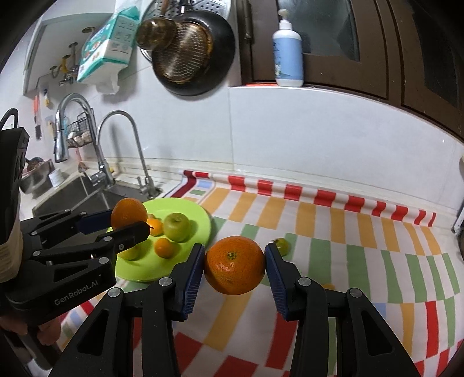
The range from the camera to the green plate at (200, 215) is 34.1 centimetres.
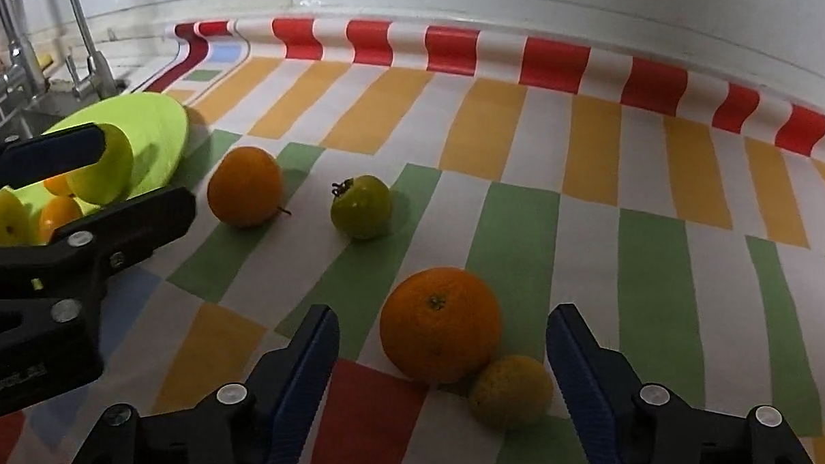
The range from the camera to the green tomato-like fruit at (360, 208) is 17.9 centimetres.
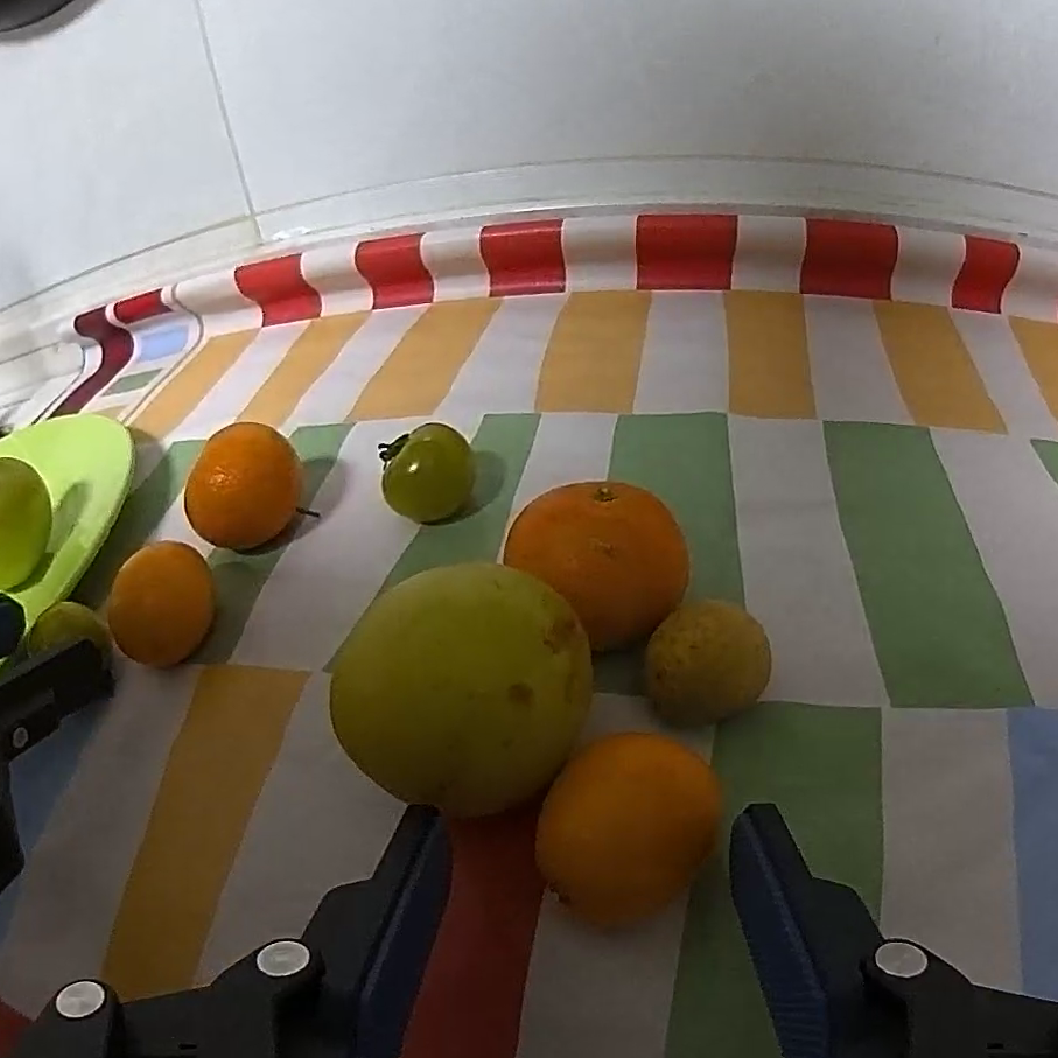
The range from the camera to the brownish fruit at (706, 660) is 14.3 centimetres.
